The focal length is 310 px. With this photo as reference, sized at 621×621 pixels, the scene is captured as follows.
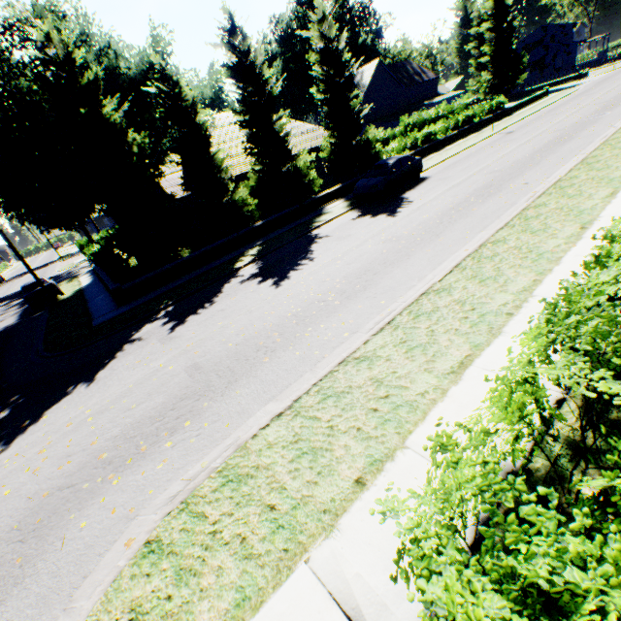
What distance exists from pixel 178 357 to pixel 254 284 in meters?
4.11

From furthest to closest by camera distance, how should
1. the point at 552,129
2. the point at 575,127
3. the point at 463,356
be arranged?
the point at 552,129, the point at 575,127, the point at 463,356

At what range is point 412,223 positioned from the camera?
11.9m

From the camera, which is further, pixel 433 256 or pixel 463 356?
pixel 433 256

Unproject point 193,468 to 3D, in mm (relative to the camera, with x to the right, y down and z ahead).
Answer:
(-1833, 2472, 4867)

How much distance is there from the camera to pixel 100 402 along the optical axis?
747 centimetres

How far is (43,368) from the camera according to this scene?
34.9 feet

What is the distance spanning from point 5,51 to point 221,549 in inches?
852

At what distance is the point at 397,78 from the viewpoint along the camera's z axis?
48.2 m

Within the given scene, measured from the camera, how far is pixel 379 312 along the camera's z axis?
714 centimetres

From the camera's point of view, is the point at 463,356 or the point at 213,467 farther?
the point at 463,356

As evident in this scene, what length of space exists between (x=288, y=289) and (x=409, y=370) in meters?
5.66

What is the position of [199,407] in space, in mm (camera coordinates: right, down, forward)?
(-2208, 1919, 6172)

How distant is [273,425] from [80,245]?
145 feet

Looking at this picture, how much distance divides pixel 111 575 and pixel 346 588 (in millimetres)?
2883

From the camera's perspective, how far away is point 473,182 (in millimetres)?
14258

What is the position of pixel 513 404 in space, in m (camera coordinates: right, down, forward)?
(1.80, 0.83, 2.75)

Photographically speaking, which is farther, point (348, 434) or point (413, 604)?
point (348, 434)

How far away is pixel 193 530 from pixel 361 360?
11.6ft

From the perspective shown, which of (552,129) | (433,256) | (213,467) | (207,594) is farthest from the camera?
(552,129)

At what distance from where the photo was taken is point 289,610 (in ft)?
9.55

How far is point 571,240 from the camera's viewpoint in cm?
709

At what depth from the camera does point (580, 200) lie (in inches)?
345
